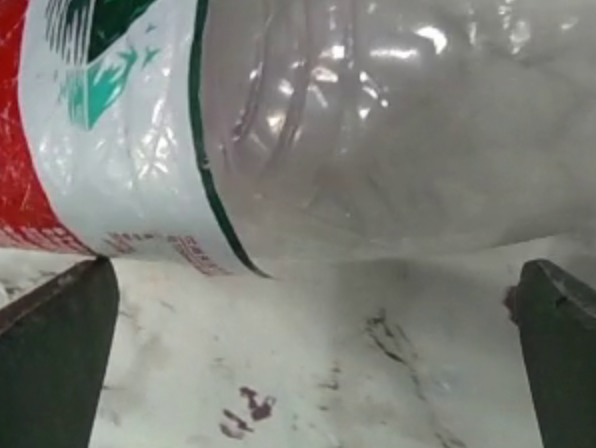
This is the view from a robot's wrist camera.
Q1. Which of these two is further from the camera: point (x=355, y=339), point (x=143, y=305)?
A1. point (x=143, y=305)

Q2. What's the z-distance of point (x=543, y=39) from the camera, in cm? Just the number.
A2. 9.9

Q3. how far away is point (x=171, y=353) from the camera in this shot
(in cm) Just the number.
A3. 21.6

